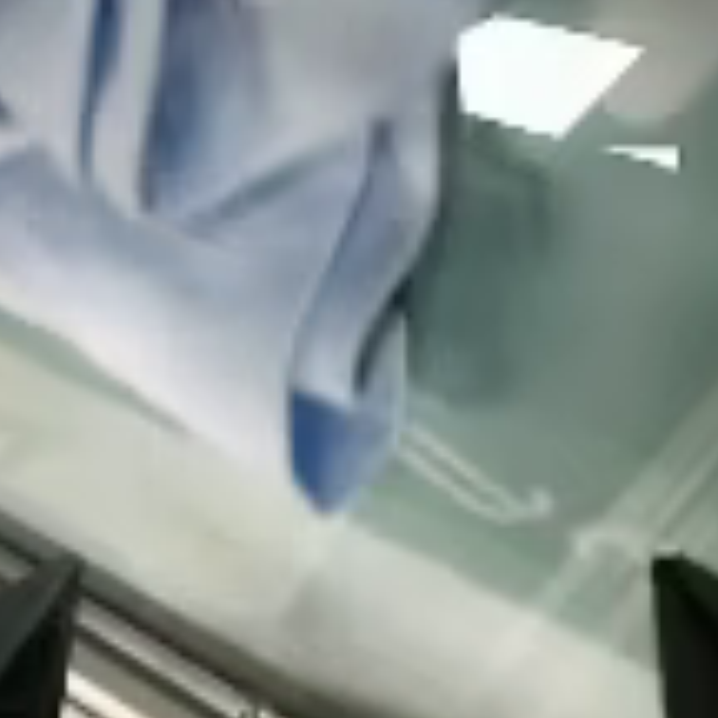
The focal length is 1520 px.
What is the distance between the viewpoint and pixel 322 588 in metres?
0.254

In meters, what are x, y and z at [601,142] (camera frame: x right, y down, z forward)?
(0.025, -0.022, 0.154)

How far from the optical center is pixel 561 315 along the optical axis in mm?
174

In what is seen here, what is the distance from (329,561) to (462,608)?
0.028 metres

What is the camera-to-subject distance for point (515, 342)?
183 millimetres

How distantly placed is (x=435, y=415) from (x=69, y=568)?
0.168 feet

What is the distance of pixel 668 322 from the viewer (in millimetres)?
164

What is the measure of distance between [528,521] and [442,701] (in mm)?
58

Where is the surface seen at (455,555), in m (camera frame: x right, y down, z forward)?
(0.014, 0.028, 0.221)

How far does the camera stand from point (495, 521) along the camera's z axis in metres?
0.208

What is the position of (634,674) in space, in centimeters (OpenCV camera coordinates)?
(3.8, 4.3, 20.9)

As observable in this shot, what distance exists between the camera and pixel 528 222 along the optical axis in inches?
6.63

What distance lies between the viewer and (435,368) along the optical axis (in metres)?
0.196

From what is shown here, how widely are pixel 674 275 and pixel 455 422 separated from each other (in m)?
0.049

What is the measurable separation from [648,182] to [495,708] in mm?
112

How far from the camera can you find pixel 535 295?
17.5cm

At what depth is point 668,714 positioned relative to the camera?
19.1 cm
